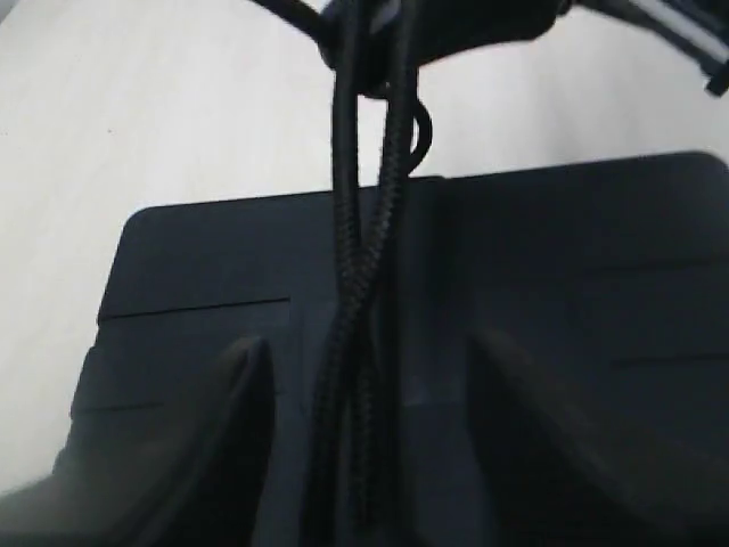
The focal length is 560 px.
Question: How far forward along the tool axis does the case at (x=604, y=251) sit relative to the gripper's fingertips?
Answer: roughly 9.6 cm

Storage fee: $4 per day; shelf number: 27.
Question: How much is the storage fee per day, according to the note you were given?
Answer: $4 per day

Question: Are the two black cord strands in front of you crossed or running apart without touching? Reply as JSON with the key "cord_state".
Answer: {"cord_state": "crossed"}

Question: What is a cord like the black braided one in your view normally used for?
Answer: Tying, hanging or fastening things

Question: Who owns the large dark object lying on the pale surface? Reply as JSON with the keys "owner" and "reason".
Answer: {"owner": null, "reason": "I can't tell who owns it from the photo"}

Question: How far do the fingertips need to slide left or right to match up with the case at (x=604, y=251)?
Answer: 8.8 cm right

